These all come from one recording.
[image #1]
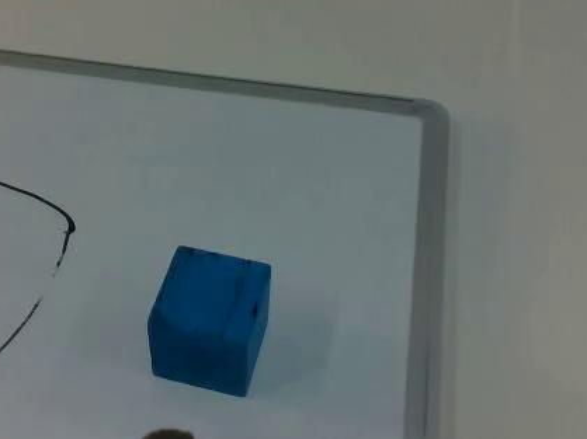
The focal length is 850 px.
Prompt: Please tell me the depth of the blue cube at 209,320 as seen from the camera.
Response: Around 38.9 centimeters.

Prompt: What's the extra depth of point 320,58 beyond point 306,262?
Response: Around 12.8 centimeters.

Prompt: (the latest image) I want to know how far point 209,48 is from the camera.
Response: Around 61.0 centimeters.

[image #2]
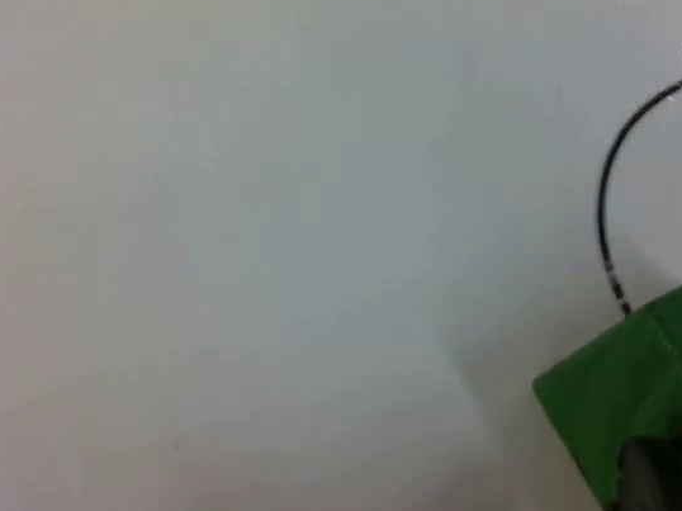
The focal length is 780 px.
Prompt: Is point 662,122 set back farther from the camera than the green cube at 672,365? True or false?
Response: True.

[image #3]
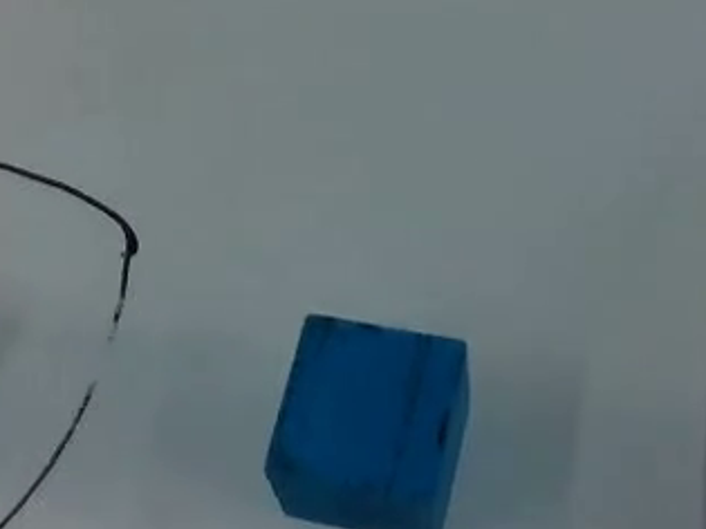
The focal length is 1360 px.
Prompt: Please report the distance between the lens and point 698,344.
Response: Around 43.0 centimeters.

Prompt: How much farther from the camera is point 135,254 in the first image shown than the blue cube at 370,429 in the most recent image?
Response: 10.1 centimeters.

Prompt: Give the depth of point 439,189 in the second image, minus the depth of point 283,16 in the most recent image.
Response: -32.7 centimeters.

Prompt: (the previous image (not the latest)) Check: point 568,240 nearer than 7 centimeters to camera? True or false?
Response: False.

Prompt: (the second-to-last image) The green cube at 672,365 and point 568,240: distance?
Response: Around 6.8 centimeters.

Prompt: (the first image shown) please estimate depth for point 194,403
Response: Around 41.5 centimeters.

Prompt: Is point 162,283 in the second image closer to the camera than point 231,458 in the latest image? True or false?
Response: True.

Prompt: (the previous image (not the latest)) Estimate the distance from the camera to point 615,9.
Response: Around 21.6 centimeters.

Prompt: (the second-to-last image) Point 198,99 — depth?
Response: Around 18.5 centimeters.

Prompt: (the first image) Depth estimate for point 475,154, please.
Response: Around 54.7 centimeters.

